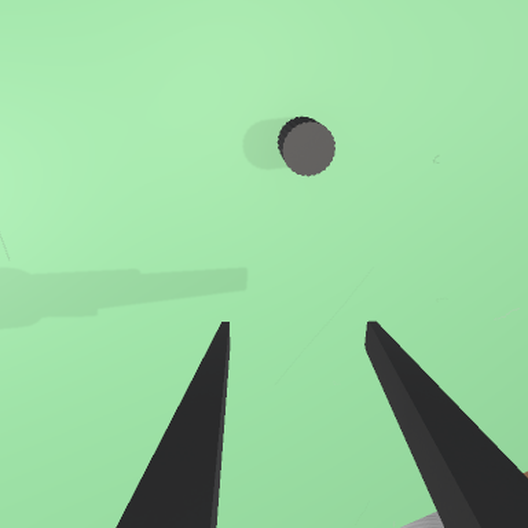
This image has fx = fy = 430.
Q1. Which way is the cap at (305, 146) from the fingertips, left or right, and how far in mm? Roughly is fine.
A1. Roughly 4 mm right for the cap at (305, 146).

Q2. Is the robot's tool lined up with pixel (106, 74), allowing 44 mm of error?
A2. No

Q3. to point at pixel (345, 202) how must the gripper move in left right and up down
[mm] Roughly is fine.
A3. The move is 25 mm right and 33 mm up.

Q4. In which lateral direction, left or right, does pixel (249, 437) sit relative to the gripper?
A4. Easy: left.

